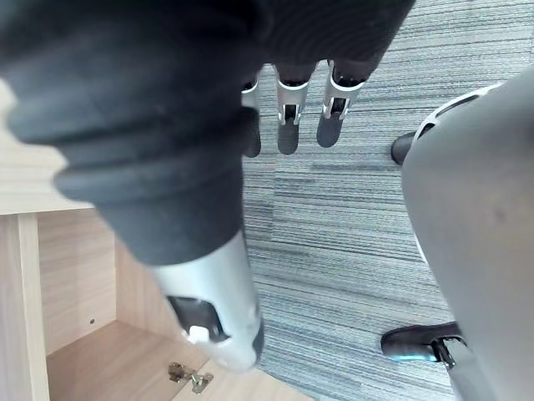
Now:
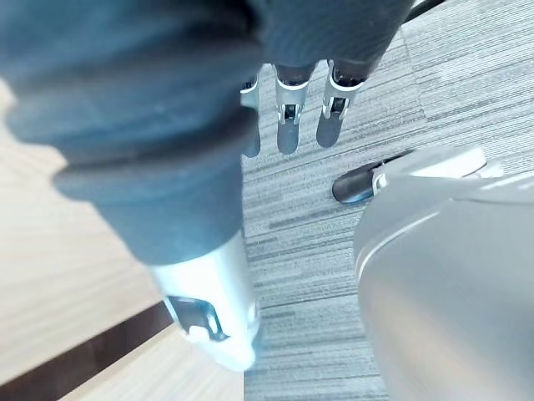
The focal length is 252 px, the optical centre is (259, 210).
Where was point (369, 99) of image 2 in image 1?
[471, 56]
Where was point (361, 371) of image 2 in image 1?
[353, 323]
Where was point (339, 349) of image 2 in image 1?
[339, 299]
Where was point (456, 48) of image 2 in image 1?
out of view
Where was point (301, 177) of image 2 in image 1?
[363, 124]
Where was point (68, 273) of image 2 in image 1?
hidden
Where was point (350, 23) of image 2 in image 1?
on the gripper
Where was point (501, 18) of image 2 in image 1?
out of view
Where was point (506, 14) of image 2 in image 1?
out of view
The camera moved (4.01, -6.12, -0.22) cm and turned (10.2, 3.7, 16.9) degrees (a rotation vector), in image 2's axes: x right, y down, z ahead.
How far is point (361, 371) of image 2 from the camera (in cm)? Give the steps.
Same point in image 1: (353, 323)
Lens distortion: small
With the camera's turn undone = (353, 323) rotated by (-10.2, -3.7, -16.9) degrees = (380, 344)
Parallax in y = 344 - 371 = -27 px
Pixels from centre = 344 - 210 = 134 px
Depth = (focal length * move down - pixels from centre * move ahead) / parallax = (252 * (-6.12) - 134 * (-0.22)) / (-27) = (-1542.24 - (-29.48)) / (-27) = -1512.76 / (-27) = 56.0 cm
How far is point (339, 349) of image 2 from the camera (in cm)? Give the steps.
Same point in image 1: (339, 299)
Lens distortion: small
With the camera's turn undone = (339, 299) rotated by (-10.2, -3.7, -16.9) degrees = (357, 323)
Parallax in y = 323 - 349 = -26 px
Pixels from centre = 323 - 210 = 113 px
Depth = (focal length * move down - pixels from centre * move ahead) / parallax = (252 * (-6.12) - 113 * (-0.22)) / (-26) = (-1542.24 - (-24.86)) / (-26) = -1517.38 / (-26) = 58.4 cm
